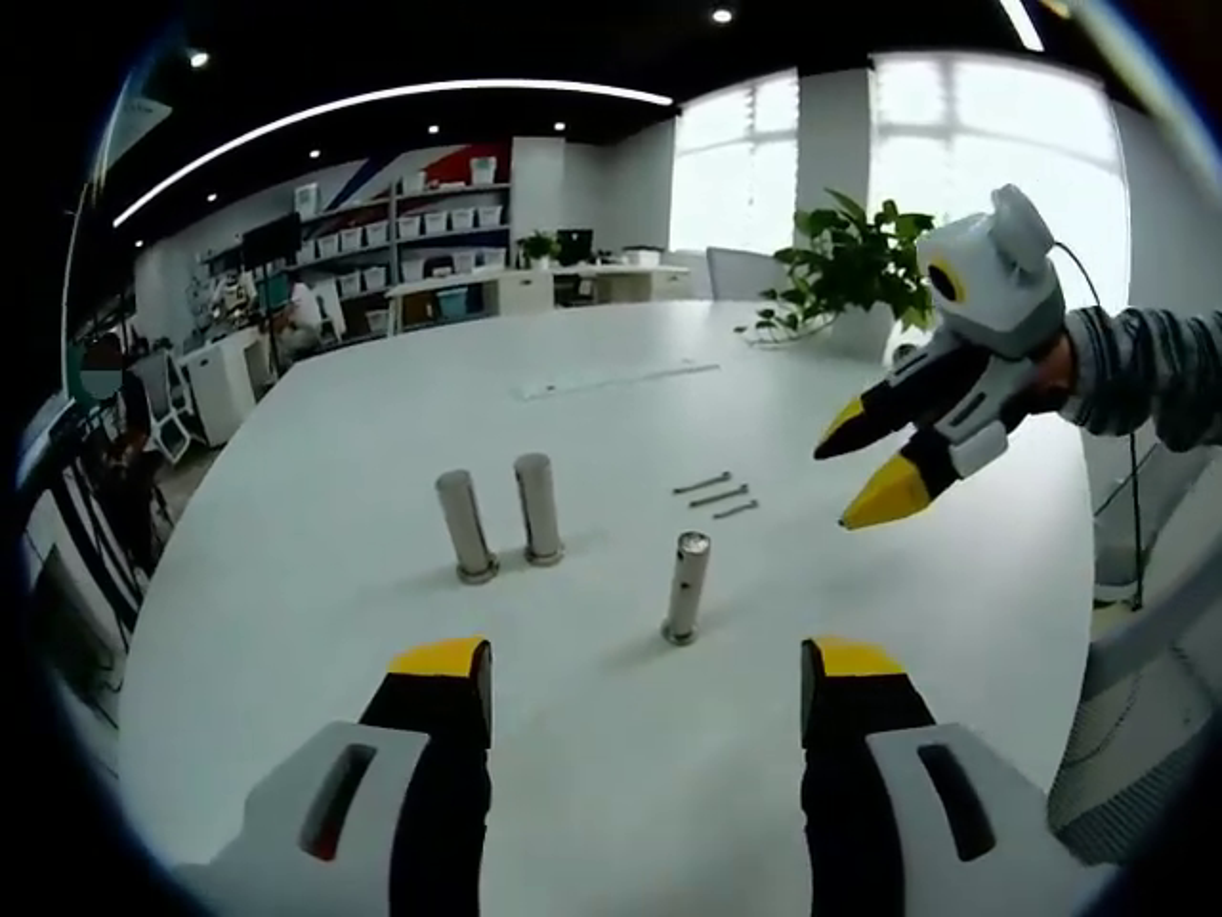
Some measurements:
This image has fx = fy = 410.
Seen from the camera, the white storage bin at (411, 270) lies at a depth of 387.5 centimeters.
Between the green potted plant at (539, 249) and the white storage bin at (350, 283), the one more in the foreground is the green potted plant.
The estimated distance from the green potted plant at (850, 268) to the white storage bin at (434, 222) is 484.7 centimeters.
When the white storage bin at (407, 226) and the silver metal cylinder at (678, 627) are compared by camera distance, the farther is the white storage bin.
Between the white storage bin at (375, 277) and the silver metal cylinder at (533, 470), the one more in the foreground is the silver metal cylinder.
